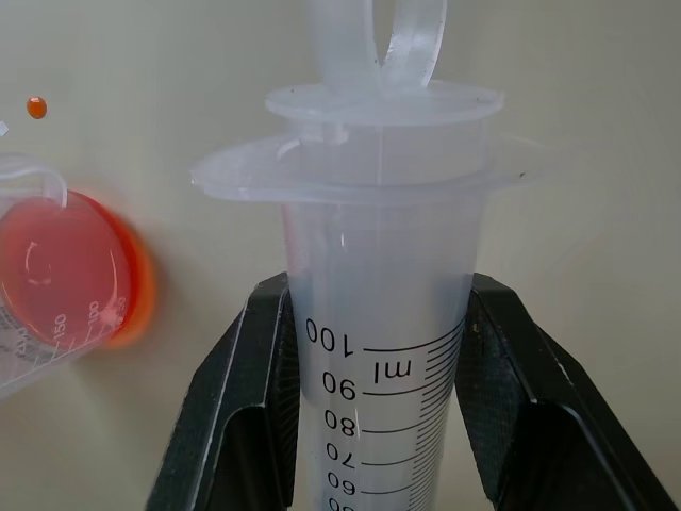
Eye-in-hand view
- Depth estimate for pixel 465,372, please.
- roughly 81mm
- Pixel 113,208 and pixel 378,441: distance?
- roughly 142mm
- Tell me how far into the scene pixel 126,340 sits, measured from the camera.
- roughly 180mm
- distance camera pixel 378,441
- roughly 81mm
